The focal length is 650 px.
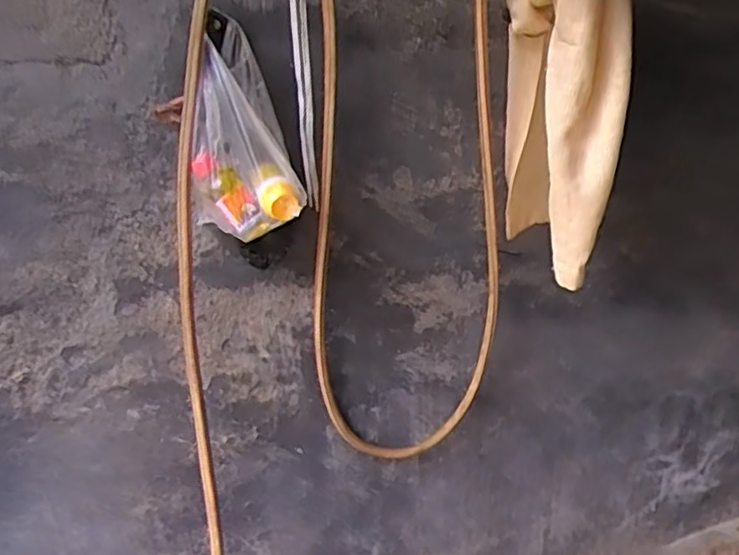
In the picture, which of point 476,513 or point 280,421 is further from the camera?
point 476,513

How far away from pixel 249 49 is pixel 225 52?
0.123ft

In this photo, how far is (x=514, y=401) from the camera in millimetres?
1362

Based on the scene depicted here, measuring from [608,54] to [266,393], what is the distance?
29.90 inches

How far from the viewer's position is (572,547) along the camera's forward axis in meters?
1.579

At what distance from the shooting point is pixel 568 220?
1.039 meters

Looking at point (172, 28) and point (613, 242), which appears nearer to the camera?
point (172, 28)

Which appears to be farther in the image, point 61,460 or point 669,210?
point 669,210

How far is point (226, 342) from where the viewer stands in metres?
1.069

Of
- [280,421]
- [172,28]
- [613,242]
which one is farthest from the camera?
[613,242]

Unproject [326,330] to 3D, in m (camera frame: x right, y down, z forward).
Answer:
(-0.074, 0.092, 1.120)

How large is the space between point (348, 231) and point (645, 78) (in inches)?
23.93

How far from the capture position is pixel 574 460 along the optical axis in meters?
1.491

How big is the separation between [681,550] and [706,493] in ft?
0.546

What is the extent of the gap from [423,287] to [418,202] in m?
0.161

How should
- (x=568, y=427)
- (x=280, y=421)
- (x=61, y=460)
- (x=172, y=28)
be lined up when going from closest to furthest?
1. (x=172, y=28)
2. (x=61, y=460)
3. (x=280, y=421)
4. (x=568, y=427)

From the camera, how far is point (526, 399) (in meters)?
1.378

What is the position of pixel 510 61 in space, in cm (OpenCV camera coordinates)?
(23.0, -35.1, 107.3)

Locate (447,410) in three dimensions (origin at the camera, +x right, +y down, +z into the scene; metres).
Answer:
(0.156, 0.266, 1.297)

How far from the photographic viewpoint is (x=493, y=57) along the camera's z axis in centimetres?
106.5

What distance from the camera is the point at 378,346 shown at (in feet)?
3.903

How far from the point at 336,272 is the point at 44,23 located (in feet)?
1.799

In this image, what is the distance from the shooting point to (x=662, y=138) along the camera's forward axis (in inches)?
49.03
